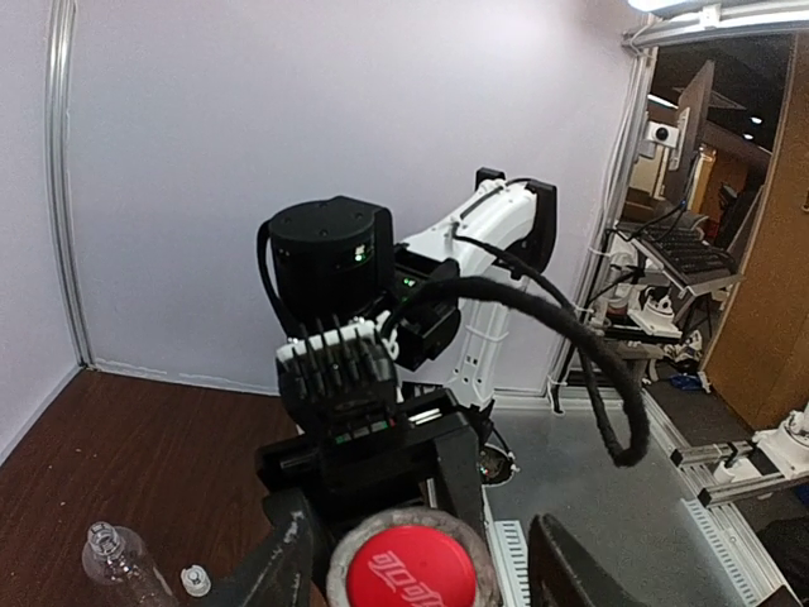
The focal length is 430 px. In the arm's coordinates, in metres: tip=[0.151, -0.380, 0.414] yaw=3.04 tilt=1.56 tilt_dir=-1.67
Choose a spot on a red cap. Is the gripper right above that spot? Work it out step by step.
Red cap: at (411, 565)
Where the gripper would land: (420, 535)
Offset right in the image ≈ -0.003 m
Offset up in the image ≈ -0.013 m
Image right, in the arm's axes = (cos(yaw), sin(yaw)) = (cos(3.04), sin(3.04)) = (-0.995, 0.101)
Image up, in the arm's axes = (-sin(yaw), cos(yaw)) = (-0.101, -0.995)
Move = offset right × image right + offset up × image up = -0.003 × (-0.995, 0.101) + (-0.013) × (-0.101, -0.995) = (0.004, 0.013) m
New position = tip + move = (0.151, -0.380) + (0.004, 0.013) = (0.155, -0.367) m
Distance to move = √(0.004² + 0.013²) = 0.014 m
Lined up (within 0.02 m)? 0.014 < 0.02, so yes
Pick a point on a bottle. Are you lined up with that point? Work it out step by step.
Bottle: at (116, 562)
Where the gripper would land: (420, 535)
Offset right in the image ≈ -0.238 m
Offset up in the image ≈ 0.087 m, after correcting for the viewing angle (in raw pixels, the point is below the landing spot)
Image right, in the arm's axes = (cos(yaw), sin(yaw)) = (cos(3.04), sin(3.04)) = (-0.995, 0.101)
Image up, in the arm's axes = (-sin(yaw), cos(yaw)) = (-0.101, -0.995)
Move = offset right × image right + offset up × image up = -0.238 × (-0.995, 0.101) + 0.087 × (-0.101, -0.995) = (0.228, -0.111) m
New position = tip + move = (0.151, -0.380) + (0.228, -0.111) = (0.379, -0.491) m
Distance to move = √(0.228² + (-0.111)²) = 0.254 m
Lined up (within 0.02 m)? 0.254 ≥ 0.02, so no
